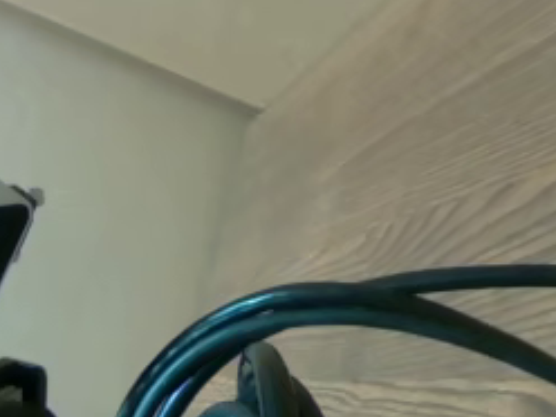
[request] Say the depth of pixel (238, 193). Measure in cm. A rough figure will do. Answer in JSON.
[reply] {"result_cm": 102}
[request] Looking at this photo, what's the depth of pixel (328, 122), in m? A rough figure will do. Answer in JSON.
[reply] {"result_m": 0.77}
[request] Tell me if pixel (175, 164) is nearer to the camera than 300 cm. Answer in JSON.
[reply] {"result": true}
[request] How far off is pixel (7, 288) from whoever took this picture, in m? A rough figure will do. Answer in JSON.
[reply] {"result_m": 0.94}
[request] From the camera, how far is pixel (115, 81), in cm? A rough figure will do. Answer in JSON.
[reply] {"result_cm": 103}
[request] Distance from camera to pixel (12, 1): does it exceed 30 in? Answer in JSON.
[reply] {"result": true}
